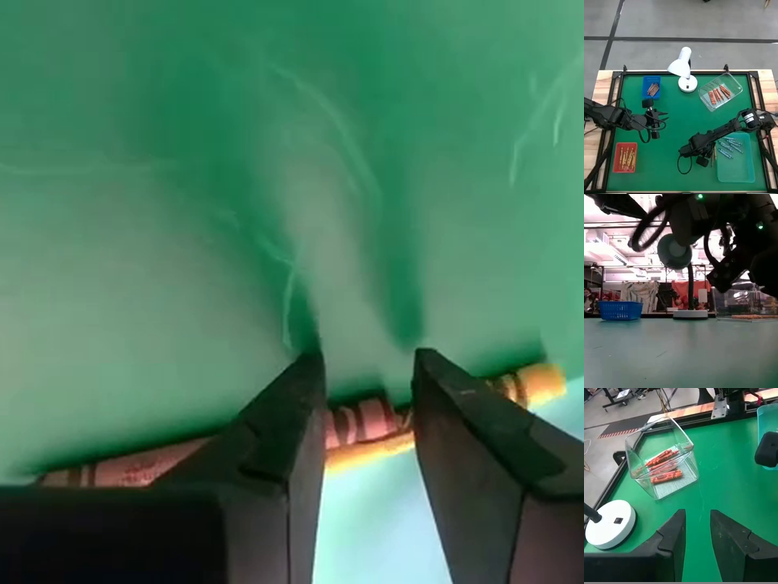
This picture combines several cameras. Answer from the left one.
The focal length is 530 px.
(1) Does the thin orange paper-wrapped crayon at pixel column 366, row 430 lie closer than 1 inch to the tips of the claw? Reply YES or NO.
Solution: YES
